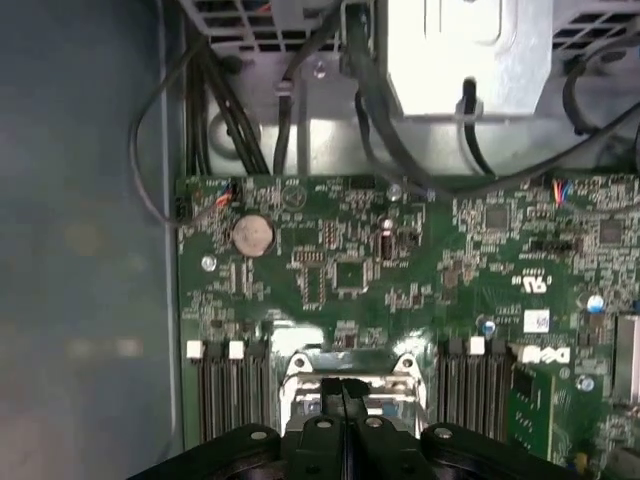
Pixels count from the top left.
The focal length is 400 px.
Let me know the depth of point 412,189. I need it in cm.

19.9cm

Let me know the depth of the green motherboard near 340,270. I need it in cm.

20.3cm

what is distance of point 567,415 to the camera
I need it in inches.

8.1in

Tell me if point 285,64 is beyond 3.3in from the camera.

yes

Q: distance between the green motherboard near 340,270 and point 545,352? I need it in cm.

11.5cm

